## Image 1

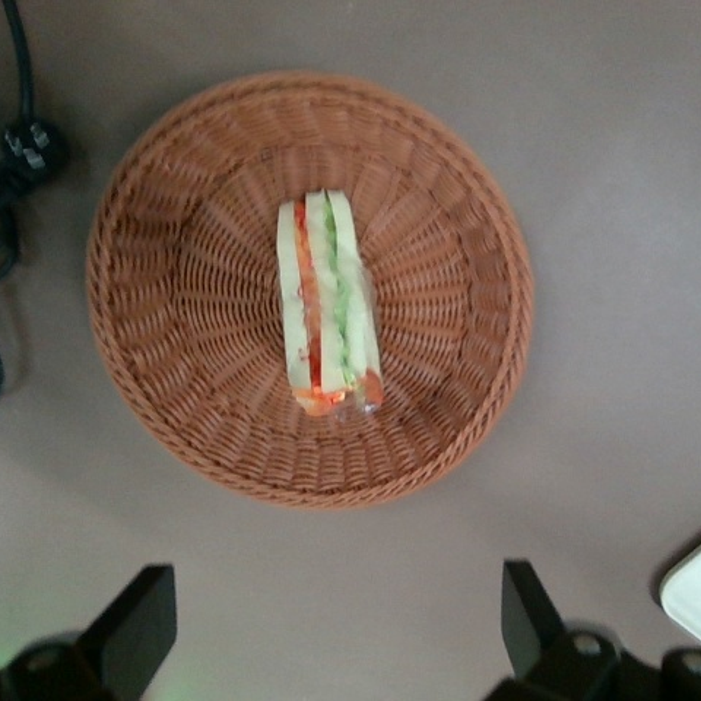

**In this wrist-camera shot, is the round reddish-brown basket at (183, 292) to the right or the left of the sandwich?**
left

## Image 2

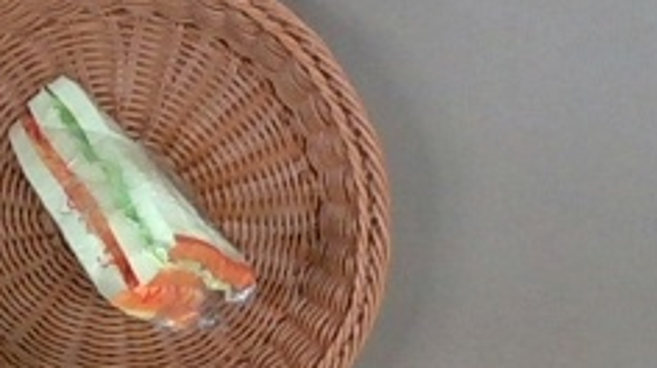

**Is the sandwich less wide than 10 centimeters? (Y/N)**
Y

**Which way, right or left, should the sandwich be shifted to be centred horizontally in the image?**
right

